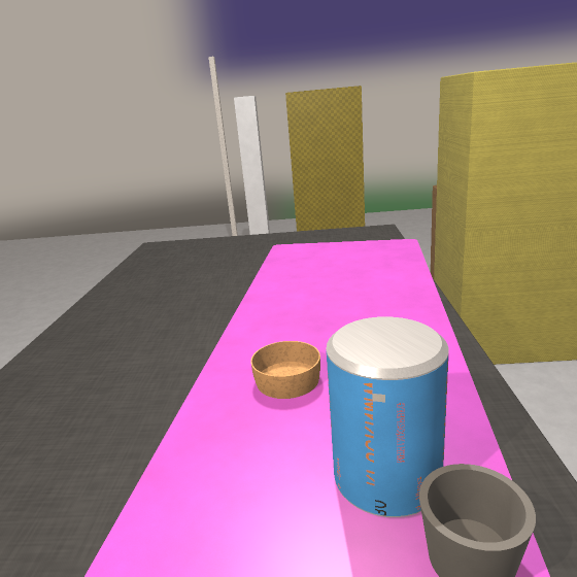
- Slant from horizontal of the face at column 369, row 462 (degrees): 90
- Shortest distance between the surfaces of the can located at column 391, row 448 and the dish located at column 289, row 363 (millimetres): 81
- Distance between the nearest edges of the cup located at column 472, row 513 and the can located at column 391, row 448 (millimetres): 7
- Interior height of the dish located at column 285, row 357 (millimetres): 22
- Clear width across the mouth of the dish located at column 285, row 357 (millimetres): 64
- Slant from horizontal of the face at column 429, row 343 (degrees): 0
